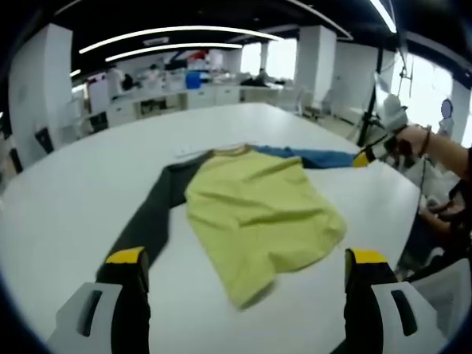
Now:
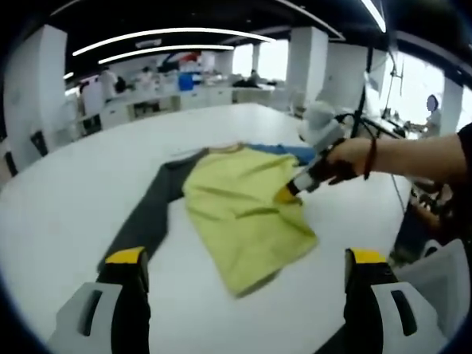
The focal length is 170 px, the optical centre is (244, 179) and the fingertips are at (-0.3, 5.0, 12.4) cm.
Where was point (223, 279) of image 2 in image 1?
[226, 288]
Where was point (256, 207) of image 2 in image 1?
[261, 214]
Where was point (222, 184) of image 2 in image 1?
[226, 189]
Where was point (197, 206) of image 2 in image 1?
[200, 212]
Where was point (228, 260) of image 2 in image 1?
[231, 270]
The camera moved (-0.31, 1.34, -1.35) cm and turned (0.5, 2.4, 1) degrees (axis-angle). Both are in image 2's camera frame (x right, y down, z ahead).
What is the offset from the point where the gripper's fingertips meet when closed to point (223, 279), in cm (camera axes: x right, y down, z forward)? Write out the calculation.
Same point in image 1: (226, 288)
Lens distortion: too large to triangulate
Estimated depth ≈ 20.7 cm
Right of the camera ≈ -2.9 cm
Down from the camera ≈ 14.1 cm
Offset = (right, down, depth) − fingertips = (-2.9, 14.1, 20.7) − (-0.3, 5.0, 12.4) = (-2.6, 9.1, 8.3) cm
Between the fingers? no
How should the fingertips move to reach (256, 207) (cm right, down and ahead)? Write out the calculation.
Same point in image 1: (261, 214)
Lens distortion: small
With the camera's turn undone = (261, 214) rotated by (-0.5, -2.4, -1) degrees = (254, 215)
Disparity in y = 215 − 207 = 8 px, too small to triangulate
Estimated depth ≈ 31.8 cm
Right of the camera ≈ 2.3 cm
Down from the camera ≈ 5.4 cm
Offset = (right, down, depth) − fingertips = (2.3, 5.4, 31.8) − (-0.3, 5.0, 12.4) = (2.6, 0.4, 19.4) cm
Between the fingers? no
